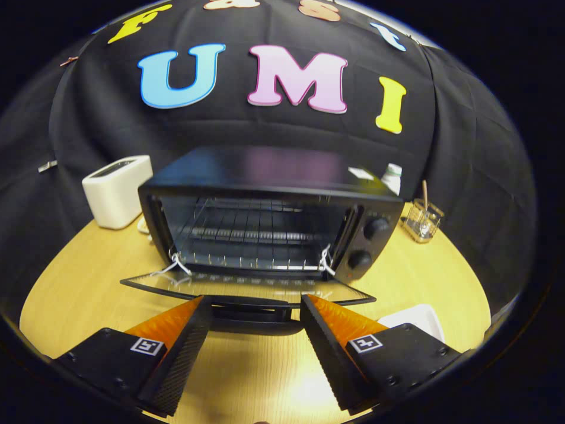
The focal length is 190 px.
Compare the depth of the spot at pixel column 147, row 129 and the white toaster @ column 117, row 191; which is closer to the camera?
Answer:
white toaster @ column 117, row 191
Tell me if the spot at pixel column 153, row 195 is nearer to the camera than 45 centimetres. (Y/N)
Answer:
Y
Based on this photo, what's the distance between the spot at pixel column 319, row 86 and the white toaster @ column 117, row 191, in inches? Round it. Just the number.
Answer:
29
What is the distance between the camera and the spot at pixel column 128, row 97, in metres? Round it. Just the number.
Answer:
0.42
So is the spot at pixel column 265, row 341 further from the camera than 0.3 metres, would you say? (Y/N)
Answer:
N
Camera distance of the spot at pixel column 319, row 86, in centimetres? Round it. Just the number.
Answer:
55
